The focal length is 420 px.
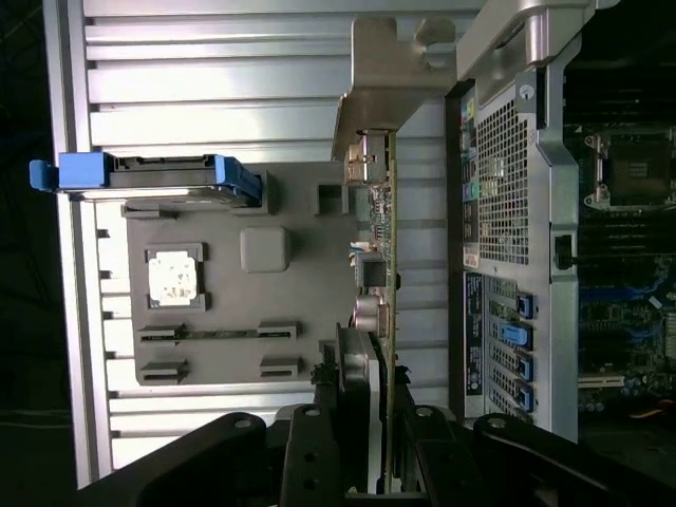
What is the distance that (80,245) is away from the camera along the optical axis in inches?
15.75

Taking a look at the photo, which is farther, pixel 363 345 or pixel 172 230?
pixel 172 230

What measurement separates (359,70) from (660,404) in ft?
1.355

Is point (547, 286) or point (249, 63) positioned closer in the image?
point (547, 286)

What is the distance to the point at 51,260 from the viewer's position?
1.231 meters

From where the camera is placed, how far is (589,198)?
384mm

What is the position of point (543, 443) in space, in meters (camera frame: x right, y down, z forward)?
(0.047, 0.042, 0.094)

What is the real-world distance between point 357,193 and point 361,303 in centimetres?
26.1

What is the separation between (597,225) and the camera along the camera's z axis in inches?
15.17

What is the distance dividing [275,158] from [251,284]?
0.399 feet

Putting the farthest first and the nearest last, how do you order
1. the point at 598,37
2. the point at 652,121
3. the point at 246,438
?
1. the point at 652,121
2. the point at 598,37
3. the point at 246,438

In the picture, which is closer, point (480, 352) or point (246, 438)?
point (246, 438)

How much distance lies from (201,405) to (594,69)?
1.607ft

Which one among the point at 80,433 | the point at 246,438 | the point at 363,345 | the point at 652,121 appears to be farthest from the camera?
the point at 80,433

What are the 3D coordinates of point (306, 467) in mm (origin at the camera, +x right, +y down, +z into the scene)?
(-6, 41, 81)

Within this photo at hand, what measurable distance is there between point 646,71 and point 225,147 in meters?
0.396

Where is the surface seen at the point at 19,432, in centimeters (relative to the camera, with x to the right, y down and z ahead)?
(-100.0, 54.8, 129.6)

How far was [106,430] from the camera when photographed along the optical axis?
41.0cm

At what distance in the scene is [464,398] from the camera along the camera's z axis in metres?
0.395

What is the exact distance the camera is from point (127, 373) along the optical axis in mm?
407

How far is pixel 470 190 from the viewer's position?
0.364m

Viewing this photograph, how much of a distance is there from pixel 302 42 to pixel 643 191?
34.9cm

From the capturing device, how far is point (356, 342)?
0.141 metres
